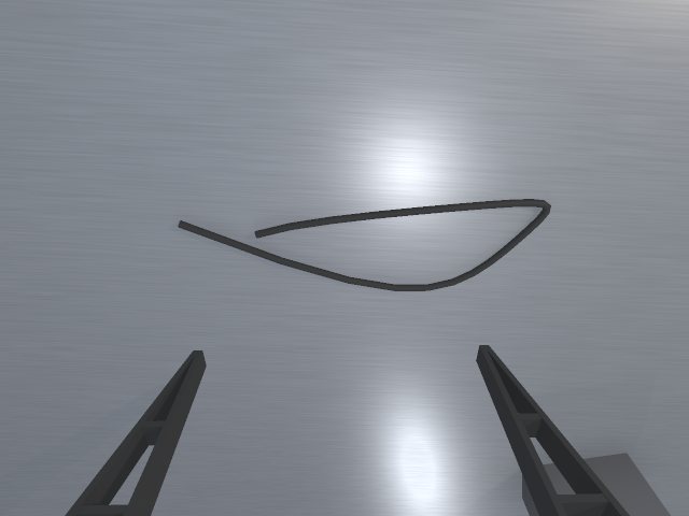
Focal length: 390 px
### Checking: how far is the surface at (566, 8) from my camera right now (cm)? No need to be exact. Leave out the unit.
17

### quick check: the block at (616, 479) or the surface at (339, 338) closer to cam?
surface at (339, 338)

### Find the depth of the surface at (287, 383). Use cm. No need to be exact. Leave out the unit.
27

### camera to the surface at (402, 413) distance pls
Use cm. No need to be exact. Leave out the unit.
29

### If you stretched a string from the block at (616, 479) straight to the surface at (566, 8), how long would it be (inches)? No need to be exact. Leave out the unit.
13

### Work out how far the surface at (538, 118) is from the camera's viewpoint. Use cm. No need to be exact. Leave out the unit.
19

